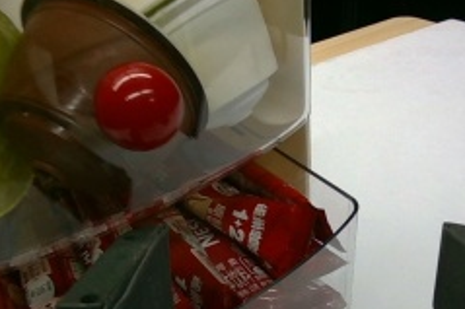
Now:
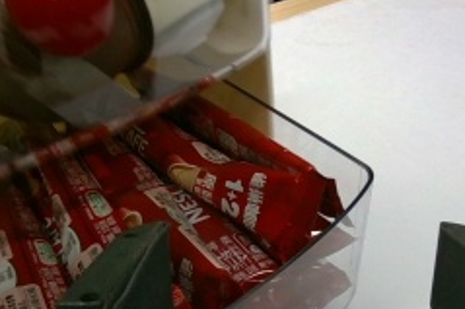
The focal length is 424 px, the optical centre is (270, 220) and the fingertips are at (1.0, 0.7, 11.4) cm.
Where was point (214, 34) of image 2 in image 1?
[260, 106]
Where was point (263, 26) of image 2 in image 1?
[305, 100]
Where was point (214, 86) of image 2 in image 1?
[260, 156]
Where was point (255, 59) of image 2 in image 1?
[297, 130]
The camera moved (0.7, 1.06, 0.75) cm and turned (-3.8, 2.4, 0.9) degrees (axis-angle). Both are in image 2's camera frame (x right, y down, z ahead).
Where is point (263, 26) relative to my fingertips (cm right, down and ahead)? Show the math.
Same point in image 1: (305, 100)
Lens distortion: small
Without the rotation = (305, 100) rotated by (3.8, -2.4, -0.9) degrees = (286, 69)
Parallax in y = 69 − 26 = 43 px
Pixels from centre = 69 − 220 = -151 px
Depth = (focal length × move down − pixels from centre × move ahead) / parallax = (424 × 1.06 − (-151) × 0.75) / 43 = (449.44 − (-113.25)) / 43 = 562.69 / 43 = 13.1 cm
Right of the camera = (x − centre x) × depth / focal length = (263 − 270) × 13.1 / 424 = -0.2 cm
Down from the camera = (y − centre y) × depth / focal length = (26 − 220) × 13.1 / 424 = -6.0 cm
Offset = (right, down, depth) − fingertips = (-0.2, -6.0, 13.1) − (1.0, 0.7, 11.4) = (-1.2, -6.7, 1.7) cm
If I closed now, would that point be between the fingertips? no
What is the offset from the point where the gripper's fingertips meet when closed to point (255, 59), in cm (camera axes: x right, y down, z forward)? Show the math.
Same point in image 1: (297, 130)
Lens distortion: small
Without the rotation = (297, 130) rotated by (3.8, -2.4, -0.9) degrees = (278, 100)
Parallax in y = 100 − 59 = 41 px
Pixels from centre = 100 − 220 = -120 px
Depth = (focal length × move down − pixels from centre × move ahead) / parallax = (424 × 1.06 − (-120) × 0.75) / 41 = (449.44 − (-90)) / 41 = 539.44 / 41 = 13.2 cm
Right of the camera = (x − centre x) × depth / focal length = (255 − 270) × 13.2 / 424 = -0.5 cm
Down from the camera = (y − centre y) × depth / focal length = (59 − 220) × 13.2 / 424 = -5.0 cm
Offset = (right, down, depth) − fingertips = (-0.5, -5.0, 13.2) − (1.0, 0.7, 11.4) = (-1.5, -5.7, 1.8) cm
If I closed now, would that point be between the fingertips? no
